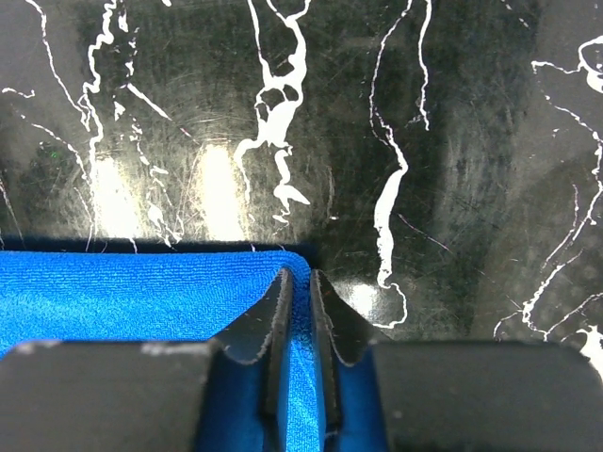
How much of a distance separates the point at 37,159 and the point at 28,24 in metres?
0.050

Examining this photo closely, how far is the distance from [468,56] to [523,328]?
0.352ft

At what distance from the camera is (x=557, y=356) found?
3.3 cm

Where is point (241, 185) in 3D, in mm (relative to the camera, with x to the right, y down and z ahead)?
(-24, -17, 142)

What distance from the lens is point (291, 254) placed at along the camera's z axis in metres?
0.148

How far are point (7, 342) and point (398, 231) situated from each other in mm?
191

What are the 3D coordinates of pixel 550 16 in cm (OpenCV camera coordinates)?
(7.3, -6.4, 10.9)

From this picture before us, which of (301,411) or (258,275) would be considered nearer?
(258,275)

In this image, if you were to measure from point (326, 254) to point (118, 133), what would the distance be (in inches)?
3.67

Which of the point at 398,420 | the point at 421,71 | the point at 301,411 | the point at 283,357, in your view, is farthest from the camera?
the point at 301,411

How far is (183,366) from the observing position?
0.107 feet

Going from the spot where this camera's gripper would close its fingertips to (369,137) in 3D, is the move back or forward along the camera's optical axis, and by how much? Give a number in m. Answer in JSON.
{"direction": "back", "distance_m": 0.020}

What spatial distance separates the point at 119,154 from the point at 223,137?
0.044 meters

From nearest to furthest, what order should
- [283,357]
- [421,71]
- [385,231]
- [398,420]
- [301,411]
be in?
[398,420], [283,357], [421,71], [385,231], [301,411]

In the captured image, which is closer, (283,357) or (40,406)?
(40,406)

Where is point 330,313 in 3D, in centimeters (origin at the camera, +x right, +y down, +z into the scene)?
(0.7, 2.2, 9.7)

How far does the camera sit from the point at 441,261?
0.143 meters

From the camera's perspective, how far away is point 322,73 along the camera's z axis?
4.85 inches

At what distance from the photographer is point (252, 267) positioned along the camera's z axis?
150 millimetres

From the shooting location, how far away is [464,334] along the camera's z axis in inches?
6.05

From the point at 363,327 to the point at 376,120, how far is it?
2.88 inches

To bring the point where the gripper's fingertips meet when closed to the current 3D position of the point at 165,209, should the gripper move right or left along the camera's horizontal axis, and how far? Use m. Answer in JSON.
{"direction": "left", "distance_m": 0.055}

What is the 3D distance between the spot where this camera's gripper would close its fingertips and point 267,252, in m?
0.017

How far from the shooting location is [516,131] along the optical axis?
12.2cm

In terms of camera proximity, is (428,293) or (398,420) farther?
(428,293)

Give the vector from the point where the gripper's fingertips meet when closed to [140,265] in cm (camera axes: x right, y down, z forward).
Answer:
(-6.8, -0.5, 0.6)

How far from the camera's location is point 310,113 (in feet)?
0.422
